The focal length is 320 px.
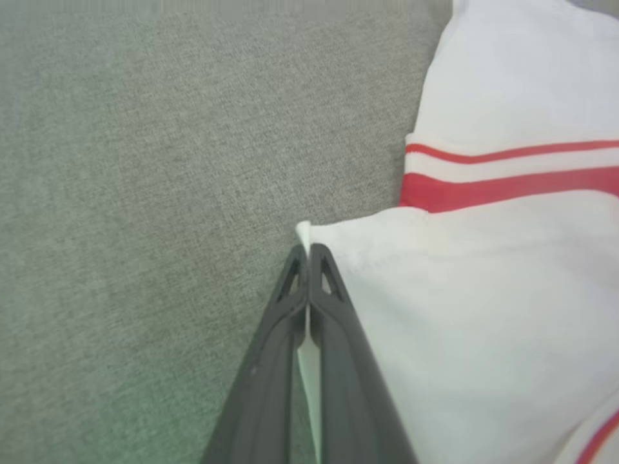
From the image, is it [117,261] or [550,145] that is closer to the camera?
[117,261]

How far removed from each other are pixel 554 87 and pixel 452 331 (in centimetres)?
13.7

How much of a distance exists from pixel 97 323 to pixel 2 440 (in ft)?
0.14

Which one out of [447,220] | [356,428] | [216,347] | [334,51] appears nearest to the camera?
[356,428]

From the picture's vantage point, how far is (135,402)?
0.293 ft

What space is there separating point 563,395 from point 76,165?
18.8cm

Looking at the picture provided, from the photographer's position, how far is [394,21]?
17.0cm

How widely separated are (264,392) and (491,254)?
0.314ft

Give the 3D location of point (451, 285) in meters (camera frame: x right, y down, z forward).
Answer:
(0.049, 0.019, 0.107)

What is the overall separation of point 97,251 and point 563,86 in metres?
0.22

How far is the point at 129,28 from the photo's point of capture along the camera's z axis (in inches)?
6.08

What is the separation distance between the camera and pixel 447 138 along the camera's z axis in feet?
0.44

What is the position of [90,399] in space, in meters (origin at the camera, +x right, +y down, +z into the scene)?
(-0.066, 0.051, 0.088)

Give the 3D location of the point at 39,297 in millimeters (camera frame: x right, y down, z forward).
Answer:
(-89, 21, 97)

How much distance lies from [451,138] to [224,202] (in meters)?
0.10

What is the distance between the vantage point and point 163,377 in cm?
9.3

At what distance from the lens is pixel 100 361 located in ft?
0.30

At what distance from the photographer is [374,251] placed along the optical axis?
10.9 centimetres

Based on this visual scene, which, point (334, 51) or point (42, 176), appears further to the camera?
point (334, 51)

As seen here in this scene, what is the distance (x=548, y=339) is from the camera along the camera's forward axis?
100 millimetres

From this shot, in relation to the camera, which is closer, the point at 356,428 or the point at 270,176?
the point at 356,428

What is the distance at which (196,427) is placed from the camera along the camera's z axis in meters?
0.09

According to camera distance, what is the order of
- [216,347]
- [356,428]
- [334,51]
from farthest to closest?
[334,51], [216,347], [356,428]
